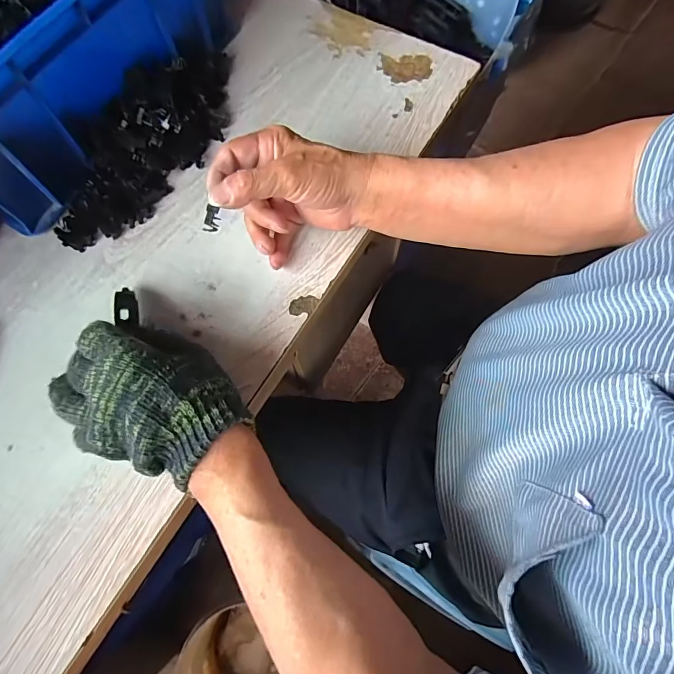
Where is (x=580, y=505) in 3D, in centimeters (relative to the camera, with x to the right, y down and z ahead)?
(13.4, 9.3, 22.8)

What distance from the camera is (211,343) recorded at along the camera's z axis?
1.183 ft

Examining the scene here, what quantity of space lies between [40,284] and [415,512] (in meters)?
0.44

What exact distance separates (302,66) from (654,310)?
431mm

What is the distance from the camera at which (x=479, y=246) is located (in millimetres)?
369

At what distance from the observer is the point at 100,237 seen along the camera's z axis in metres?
0.39

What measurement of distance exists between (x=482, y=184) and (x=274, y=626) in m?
0.34

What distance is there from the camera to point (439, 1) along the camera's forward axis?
740 millimetres

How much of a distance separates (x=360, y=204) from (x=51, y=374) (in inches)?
11.97

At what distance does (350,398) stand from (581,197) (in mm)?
848

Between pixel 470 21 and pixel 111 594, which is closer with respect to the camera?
pixel 111 594

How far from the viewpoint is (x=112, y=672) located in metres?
0.73

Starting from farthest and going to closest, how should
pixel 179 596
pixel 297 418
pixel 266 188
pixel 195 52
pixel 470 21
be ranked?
pixel 179 596
pixel 470 21
pixel 297 418
pixel 195 52
pixel 266 188

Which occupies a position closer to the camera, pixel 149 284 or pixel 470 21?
pixel 149 284

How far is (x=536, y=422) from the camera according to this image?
0.29m

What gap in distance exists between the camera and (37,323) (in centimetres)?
36.7

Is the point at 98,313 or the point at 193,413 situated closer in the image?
the point at 193,413

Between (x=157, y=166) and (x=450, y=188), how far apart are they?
0.919 feet

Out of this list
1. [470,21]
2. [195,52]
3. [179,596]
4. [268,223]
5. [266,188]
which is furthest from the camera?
[179,596]

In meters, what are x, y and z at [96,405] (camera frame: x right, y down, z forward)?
(-0.164, 0.047, 0.276)

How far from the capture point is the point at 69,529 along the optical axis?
308mm

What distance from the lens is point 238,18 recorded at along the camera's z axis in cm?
48.4

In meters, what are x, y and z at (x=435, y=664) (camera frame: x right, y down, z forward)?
(0.067, 0.226, 0.280)
